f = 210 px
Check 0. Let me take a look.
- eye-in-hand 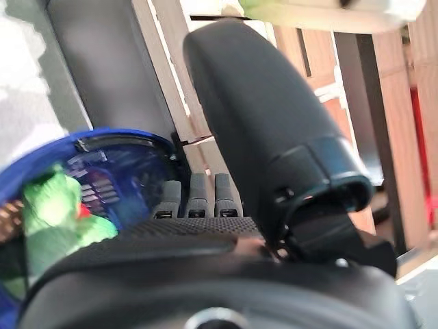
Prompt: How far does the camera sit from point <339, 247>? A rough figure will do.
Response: About 6 cm.

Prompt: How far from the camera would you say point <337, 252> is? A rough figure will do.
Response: About 6 cm.

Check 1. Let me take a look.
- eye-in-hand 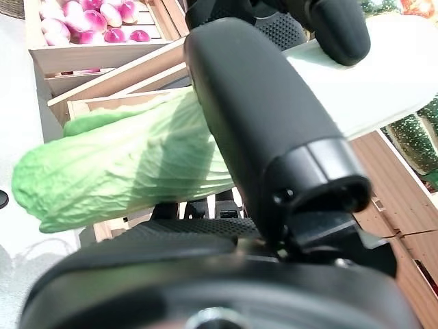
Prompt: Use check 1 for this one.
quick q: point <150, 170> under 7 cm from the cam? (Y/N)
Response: N.

